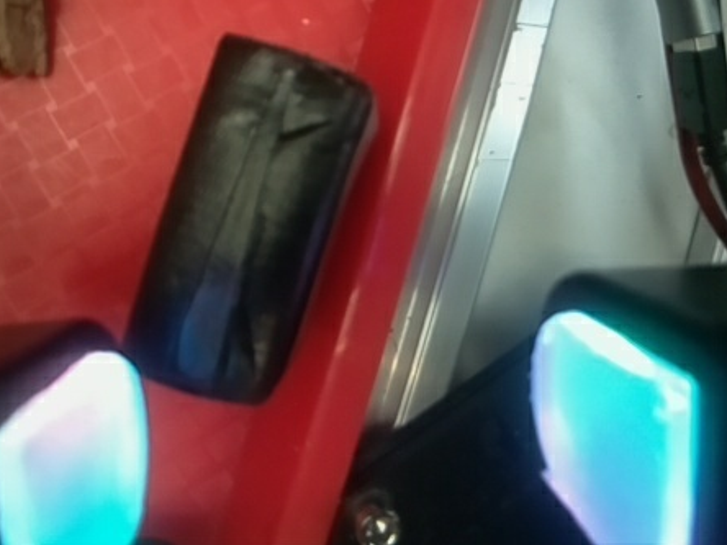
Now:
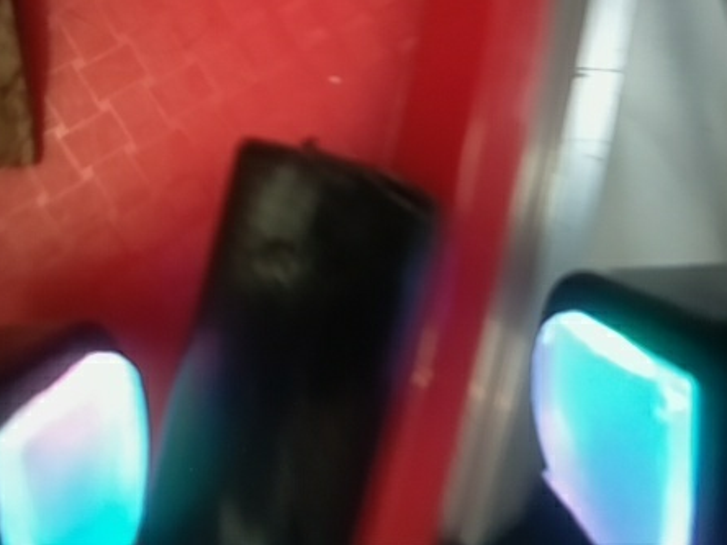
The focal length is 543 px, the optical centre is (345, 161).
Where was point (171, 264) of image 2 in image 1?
[158, 168]
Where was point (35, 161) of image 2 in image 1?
[47, 73]
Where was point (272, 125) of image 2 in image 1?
hidden
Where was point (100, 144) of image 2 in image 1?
[103, 62]
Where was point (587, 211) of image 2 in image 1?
[515, 146]
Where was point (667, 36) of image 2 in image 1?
[607, 11]
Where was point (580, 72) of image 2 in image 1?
[516, 26]
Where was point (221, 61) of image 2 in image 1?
out of view
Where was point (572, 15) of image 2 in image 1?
out of view
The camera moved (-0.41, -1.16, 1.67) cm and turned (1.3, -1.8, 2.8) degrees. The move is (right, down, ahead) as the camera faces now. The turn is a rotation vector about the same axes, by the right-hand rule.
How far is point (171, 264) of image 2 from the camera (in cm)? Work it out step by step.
Same point in image 1: (158, 168)
Lens distortion: small
Without the rotation = (158, 168) rotated by (-1.3, 1.8, -2.8) degrees = (178, 189)
Parallax in y = 189 − 264 = -75 px
Pixels from centre = 189 − 161 = 28 px
Depth = (focal length × move down − pixels from centre × move ahead) ÷ parallax = (543 × (-1.16) − 28 × 1.67) ÷ (-75) = (-629.88 − 46.76) ÷ (-75) = -676.64 ÷ (-75) = 9.0 cm
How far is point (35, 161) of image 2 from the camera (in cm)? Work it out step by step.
Same point in image 1: (47, 73)
Lens distortion: too large to triangulate
Depth ≈ 8.4 cm
